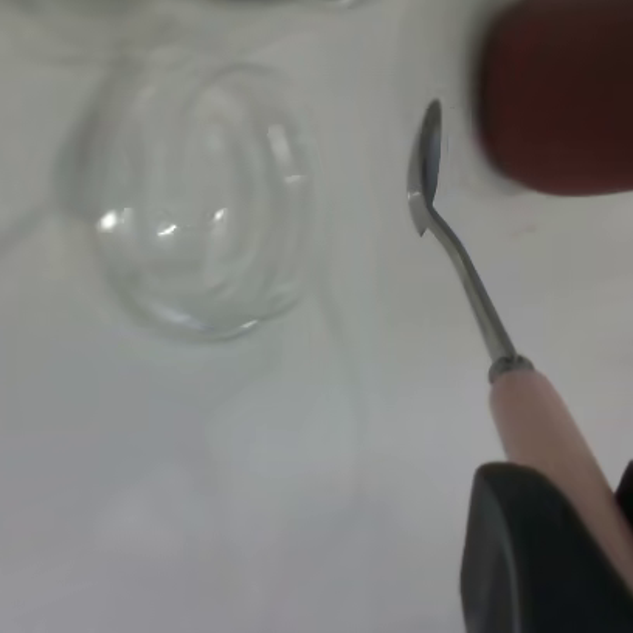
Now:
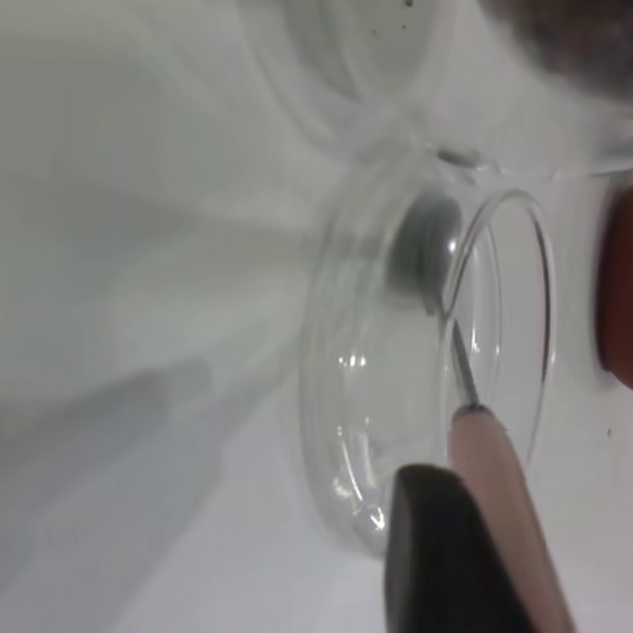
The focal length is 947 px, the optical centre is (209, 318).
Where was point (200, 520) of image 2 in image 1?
[26, 335]
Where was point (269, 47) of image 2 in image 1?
out of view
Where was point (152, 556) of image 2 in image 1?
out of view
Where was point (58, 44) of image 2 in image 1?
out of view
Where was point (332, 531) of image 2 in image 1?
[168, 335]
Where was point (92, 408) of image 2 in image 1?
out of view
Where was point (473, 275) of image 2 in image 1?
[302, 121]
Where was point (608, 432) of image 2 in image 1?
[532, 230]
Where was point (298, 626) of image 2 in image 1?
[145, 403]
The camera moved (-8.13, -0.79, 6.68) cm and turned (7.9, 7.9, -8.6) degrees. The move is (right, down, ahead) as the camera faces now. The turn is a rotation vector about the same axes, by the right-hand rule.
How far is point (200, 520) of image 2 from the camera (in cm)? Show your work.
Same point in image 1: (26, 335)
Lens distortion: small
Without the rotation = (26, 335) rotated by (-7.9, -7.9, 8.6) degrees = (-127, 430)
Disparity in x = -127 - 200 = -327 px
Pixels from centre = -127 - 209 = -336 px
Depth = (focal length × move right - pixels from centre × move ahead) / disparity = (947 × (-8.13) - (-336) × 6.68) / (-327) = (-7699.11 - (-2244.48)) / (-327) = -5454.63 / (-327) = 16.7 cm
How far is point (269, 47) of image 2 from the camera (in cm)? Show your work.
Same point in image 1: out of view, so can't triangulate
Depth by eye ≈ 17.1 cm
